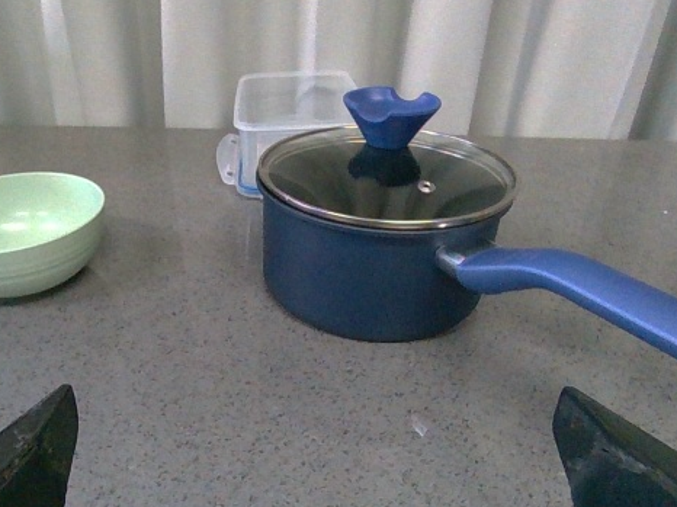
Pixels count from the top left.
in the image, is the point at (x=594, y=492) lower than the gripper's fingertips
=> Yes.
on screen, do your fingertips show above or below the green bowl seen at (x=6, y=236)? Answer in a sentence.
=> The fingertips appear below the green bowl seen at (x=6, y=236) in the picture.
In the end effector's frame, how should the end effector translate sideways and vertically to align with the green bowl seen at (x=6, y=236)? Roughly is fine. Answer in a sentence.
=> Move 216mm left and 142mm down.
